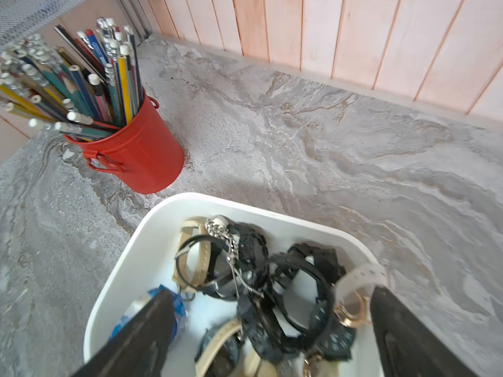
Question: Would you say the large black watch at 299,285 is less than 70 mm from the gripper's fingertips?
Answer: no

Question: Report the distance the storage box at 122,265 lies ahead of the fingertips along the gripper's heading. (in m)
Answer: 0.110 m

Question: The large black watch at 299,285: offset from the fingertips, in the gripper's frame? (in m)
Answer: right: 0.024 m; down: 0.135 m; forward: 0.115 m

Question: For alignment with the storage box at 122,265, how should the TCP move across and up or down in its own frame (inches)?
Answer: left: 6.0 in; down: 4.0 in

